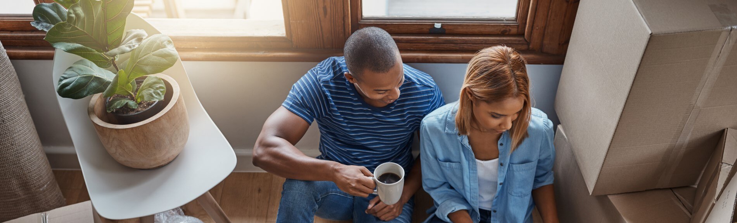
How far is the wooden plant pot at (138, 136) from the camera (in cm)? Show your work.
Endpoints: (97, 135), (185, 104)
Physical size ≈ 23.1 cm
Size in the image = √((185 - 97)² + (135 - 104)²) = 93 px
Focal length ≈ 490 px
Depth = focal length × physical size / size in the image = 490 × 23.1 / 93 = 121.7 cm
